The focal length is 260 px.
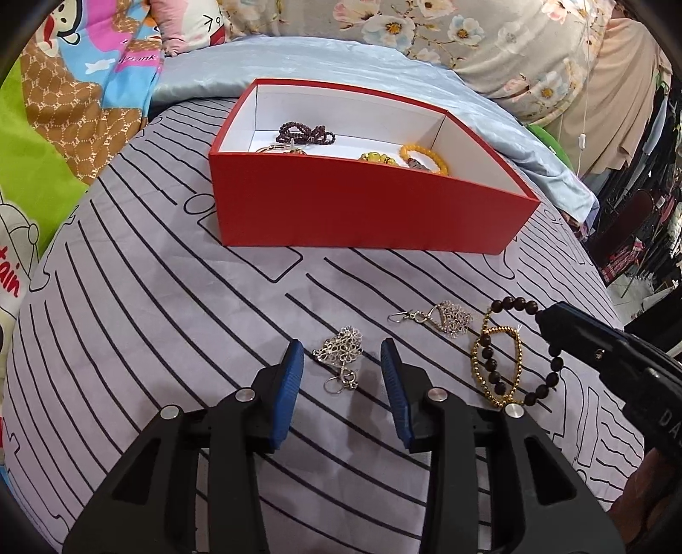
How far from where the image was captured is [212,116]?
0.267 m

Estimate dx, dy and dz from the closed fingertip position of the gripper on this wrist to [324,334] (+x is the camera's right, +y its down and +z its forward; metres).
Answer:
(-0.009, -0.004, 0.006)

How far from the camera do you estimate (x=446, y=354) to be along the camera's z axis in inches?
5.64

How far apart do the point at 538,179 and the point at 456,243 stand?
49.2 cm

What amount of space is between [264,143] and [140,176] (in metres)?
0.128

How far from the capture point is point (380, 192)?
0.448 ft

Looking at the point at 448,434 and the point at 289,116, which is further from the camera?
the point at 289,116

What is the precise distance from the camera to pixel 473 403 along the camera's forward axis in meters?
0.126

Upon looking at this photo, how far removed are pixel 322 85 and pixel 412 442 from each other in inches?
11.82

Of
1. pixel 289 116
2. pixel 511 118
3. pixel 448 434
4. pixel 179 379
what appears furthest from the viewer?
pixel 511 118

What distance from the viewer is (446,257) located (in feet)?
0.624

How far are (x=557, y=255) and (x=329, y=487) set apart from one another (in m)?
0.331

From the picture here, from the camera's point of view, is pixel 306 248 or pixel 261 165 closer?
pixel 261 165

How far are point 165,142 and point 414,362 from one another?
0.317 meters

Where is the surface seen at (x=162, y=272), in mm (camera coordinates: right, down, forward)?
(-108, -3, 132)

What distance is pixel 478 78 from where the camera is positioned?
835 mm

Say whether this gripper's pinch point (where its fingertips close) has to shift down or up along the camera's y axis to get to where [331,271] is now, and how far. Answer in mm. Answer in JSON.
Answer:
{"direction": "up", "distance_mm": 38}

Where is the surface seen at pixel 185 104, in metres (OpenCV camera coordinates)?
(-0.242, -0.267, 0.288)

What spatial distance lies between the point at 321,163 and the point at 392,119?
21.1cm

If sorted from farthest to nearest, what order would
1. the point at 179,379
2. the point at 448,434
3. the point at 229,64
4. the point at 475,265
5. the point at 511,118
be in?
the point at 511,118 > the point at 229,64 > the point at 475,265 > the point at 179,379 > the point at 448,434

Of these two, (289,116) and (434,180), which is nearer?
(434,180)

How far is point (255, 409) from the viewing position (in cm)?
7.4

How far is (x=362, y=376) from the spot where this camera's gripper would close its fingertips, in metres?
0.020

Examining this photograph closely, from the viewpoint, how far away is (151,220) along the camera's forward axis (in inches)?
5.95

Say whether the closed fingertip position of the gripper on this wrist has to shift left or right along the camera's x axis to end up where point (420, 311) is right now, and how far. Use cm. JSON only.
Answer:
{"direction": "right", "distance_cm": 5.0}

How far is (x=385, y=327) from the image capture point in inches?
5.74

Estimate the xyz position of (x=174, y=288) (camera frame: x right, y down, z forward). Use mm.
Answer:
(-96, 7, 129)
